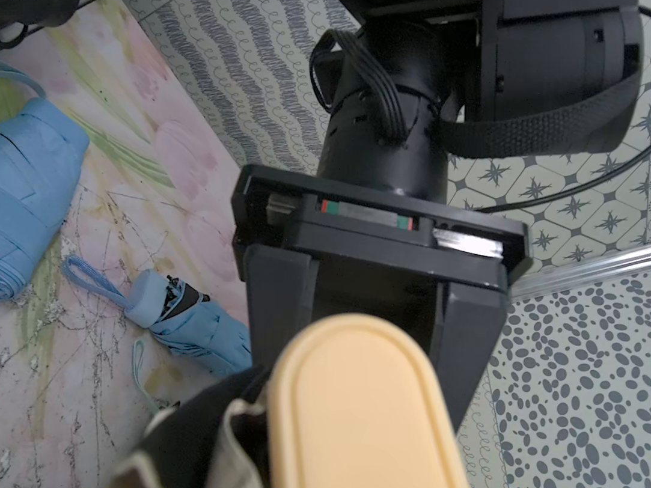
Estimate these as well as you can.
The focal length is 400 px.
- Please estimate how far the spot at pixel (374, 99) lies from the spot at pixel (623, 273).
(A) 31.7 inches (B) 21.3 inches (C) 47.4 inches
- A
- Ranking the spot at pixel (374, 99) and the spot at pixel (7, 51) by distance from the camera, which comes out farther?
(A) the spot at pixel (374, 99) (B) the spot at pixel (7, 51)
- B
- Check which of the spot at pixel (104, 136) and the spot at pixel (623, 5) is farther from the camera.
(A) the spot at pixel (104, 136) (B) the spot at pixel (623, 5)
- A
